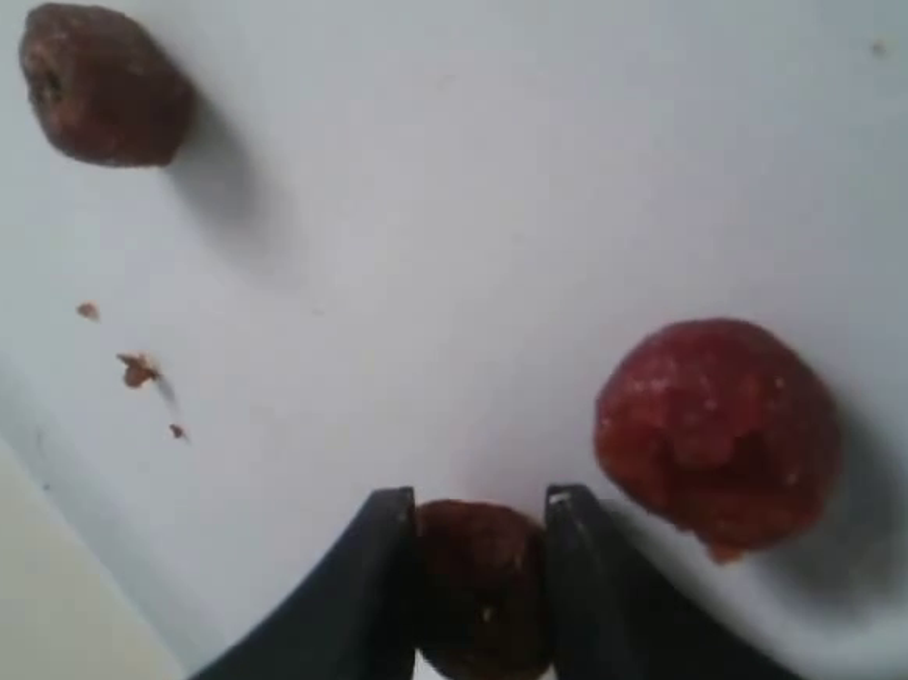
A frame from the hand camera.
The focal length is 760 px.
Along the approach direction, how far must the gripper still advance to reach the tray near <490, 187> in cm?
=> 1.1 cm.
To get the tool pointing straight at the redder date near <716, 429>, which way do I go and by how much in cm?
=> Right 2.5 cm, then up 3.3 cm.
Estimate the straight-line distance from the gripper tips to the dark brown date near <478, 595>. Answer in cm.
=> 1.4 cm.
What planar nudge makes the fingers point straight at the tray near <490, 187> in cm?
=> Right 0.1 cm, then up 5.3 cm.
